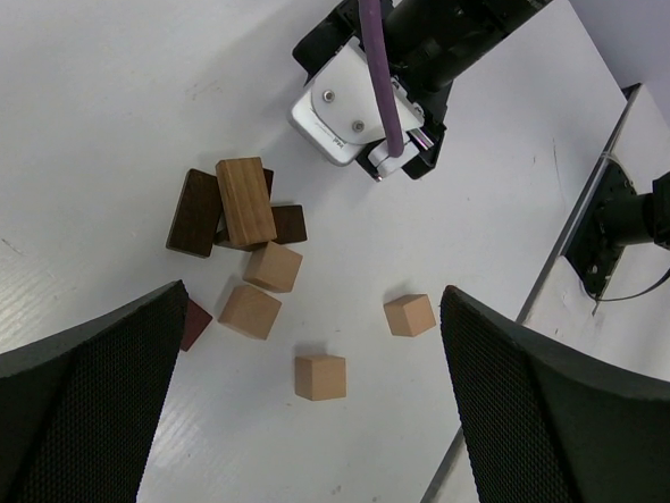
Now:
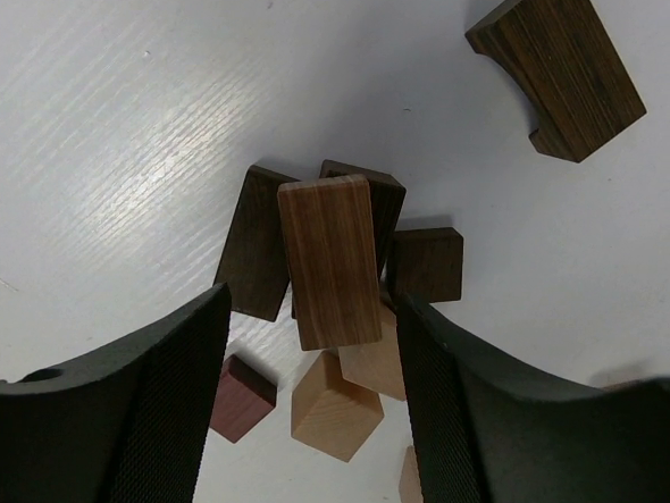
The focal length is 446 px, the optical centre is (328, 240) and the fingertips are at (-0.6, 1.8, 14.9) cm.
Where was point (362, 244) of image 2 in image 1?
[261, 186]
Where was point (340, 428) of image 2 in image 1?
[259, 313]
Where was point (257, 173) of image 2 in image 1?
[195, 170]
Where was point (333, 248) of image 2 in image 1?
[248, 186]
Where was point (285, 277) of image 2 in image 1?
[214, 225]
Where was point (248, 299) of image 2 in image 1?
[194, 241]
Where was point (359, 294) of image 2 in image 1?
[263, 211]
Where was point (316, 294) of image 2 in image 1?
[242, 211]
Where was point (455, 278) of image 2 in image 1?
[302, 227]
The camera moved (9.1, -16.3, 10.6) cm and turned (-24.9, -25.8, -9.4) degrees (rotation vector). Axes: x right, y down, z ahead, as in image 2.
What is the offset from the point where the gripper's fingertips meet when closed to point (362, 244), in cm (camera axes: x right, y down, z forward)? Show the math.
Match in image 1: (261, 186)
Lens distortion: small
Without the rotation = (261, 186) rotated by (24.9, 25.8, 9.4) degrees = (507, -42)
Disparity in y = -42 - 244 = -286 px
Pixels from centre = -42 - 240 = -282 px
Depth = (focal length * move down - pixels from centre * move ahead) / disparity = (446 * (-16.3) - (-282) * 10.6) / (-286) = (-7269.8 - (-2989.2)) / (-286) = -4280.6 / (-286) = 15.0 cm
Right of the camera = (x - centre x) * depth / focal length = (362 - 328) * 15.0 / 446 = 1.1 cm
Down from the camera = (y - centre y) * depth / focal length = (244 - 240) * 15.0 / 446 = 0.1 cm
Offset = (right, down, depth) - fingertips = (1.1, 0.1, 15.0) - (-0.6, 1.8, 14.9) = (1.7, -1.7, 0.1) cm
Between the fingers? maybe
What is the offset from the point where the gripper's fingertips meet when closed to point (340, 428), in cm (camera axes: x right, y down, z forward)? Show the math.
Match in image 1: (259, 313)
Lens distortion: small
Without the rotation = (259, 313) rotated by (24.9, 25.8, 9.4) degrees = (473, 117)
Disparity in y = 117 - 428 = -311 px
Pixels from centre = 117 - 240 = -123 px
Depth = (focal length * move down - pixels from centre * move ahead) / disparity = (446 * (-16.3) - (-123) * 10.6) / (-311) = (-7269.8 - (-1303.8)) / (-311) = -5966 / (-311) = 19.2 cm
Right of the camera = (x - centre x) * depth / focal length = (340 - 328) * 19.2 / 446 = 0.5 cm
Down from the camera = (y - centre y) * depth / focal length = (428 - 240) * 19.2 / 446 = 8.1 cm
Offset = (right, down, depth) - fingertips = (0.5, 8.1, 19.2) - (-0.6, 1.8, 14.9) = (1.1, 6.3, 4.3) cm
Between the fingers? no
